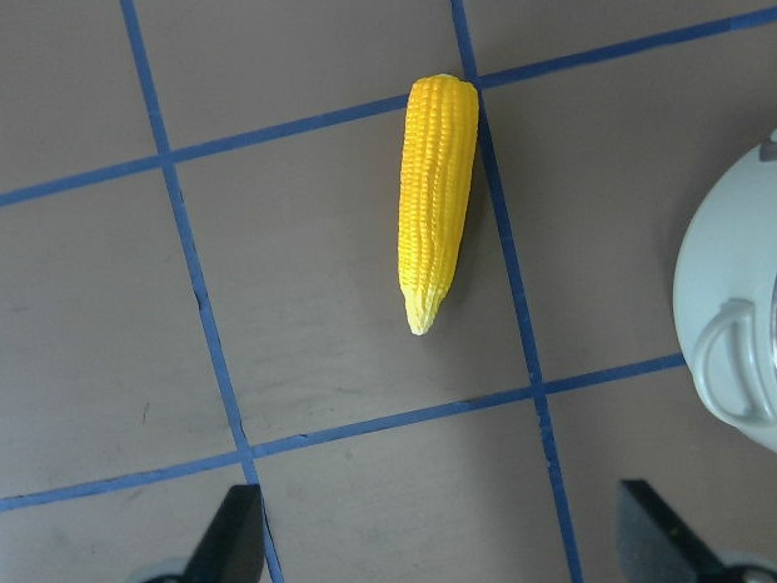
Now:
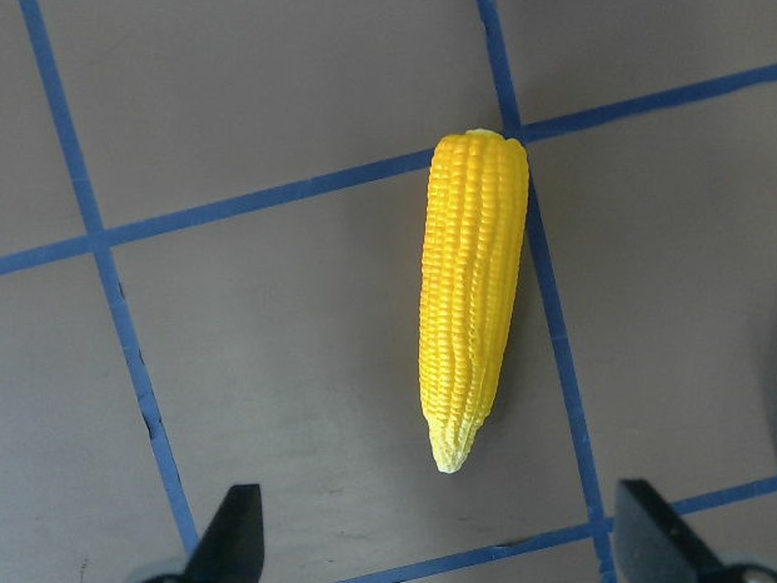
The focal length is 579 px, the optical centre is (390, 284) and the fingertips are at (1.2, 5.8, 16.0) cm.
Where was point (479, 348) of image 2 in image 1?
[439, 232]
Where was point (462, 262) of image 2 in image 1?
[427, 167]
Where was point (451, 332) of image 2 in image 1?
[419, 220]
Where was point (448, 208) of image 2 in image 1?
[418, 129]
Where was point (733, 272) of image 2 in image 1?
[641, 191]
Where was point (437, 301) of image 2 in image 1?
[409, 198]
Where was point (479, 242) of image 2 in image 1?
[439, 153]
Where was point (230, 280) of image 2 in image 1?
[261, 190]
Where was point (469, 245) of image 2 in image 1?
[432, 155]
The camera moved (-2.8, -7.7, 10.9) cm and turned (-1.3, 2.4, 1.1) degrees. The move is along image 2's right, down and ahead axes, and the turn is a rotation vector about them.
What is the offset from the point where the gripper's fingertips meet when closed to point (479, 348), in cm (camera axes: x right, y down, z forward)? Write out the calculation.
Same point in image 1: (439, 232)
Lens distortion: small
Corrected for the turn = (439, 232) rotated by (1.3, -2.4, -1.1) degrees = (414, 218)
Parallax in y = 218 − 348 = -130 px
Pixels from centre = 218 − 284 = -66 px
Depth = (focal length × move down − pixels from centre × move ahead) ÷ parallax = (579 × (-7.7) − (-66) × 10.9) ÷ (-130) = (-4458.3 − (-719.4)) ÷ (-130) = -3738.9 ÷ (-130) = 28.8 cm
Right of the camera = (x − centre x) × depth ÷ focal length = (479 − 390) × 28.8 ÷ 579 = 4.4 cm
Down from the camera = (y − centre y) × depth ÷ focal length = (348 − 284) × 28.8 ÷ 579 = 3.2 cm
From the fingertips = (right, down, depth) − fingertips = (4.4, 3.2, 28.8) − (1.2, 5.8, 16.0) = (3.2, -2.6, 12.8) cm
Would closing now pinch that exact spot? no
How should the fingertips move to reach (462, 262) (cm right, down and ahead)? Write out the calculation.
Same point in image 1: (427, 167)
Lens distortion: small
Corrected for the turn = (427, 167) rotated by (1.3, -2.4, -1.1) degrees = (400, 153)
Parallax in y = 153 − 262 = -109 px
Pixels from centre = 153 − 284 = -131 px
Depth = (focal length × move down − pixels from centre × move ahead) ÷ parallax = (579 × (-7.7) − (-131) × 10.9) ÷ (-109) = (-4458.3 − (-1427.9)) ÷ (-109) = -3030.4 ÷ (-109) = 27.8 cm
Right of the camera = (x − centre x) × depth ÷ focal length = (462 − 390) × 27.8 ÷ 579 = 3.5 cm
Down from the camera = (y − centre y) × depth ÷ focal length = (262 − 284) × 27.8 ÷ 579 = -1.1 cm
From the fingertips = (right, down, depth) − fingertips = (3.5, -1.1, 27.8) − (1.2, 5.8, 16.0) = (2.3, -6.9, 11.8) cm
Would closing now pinch that exact spot? no
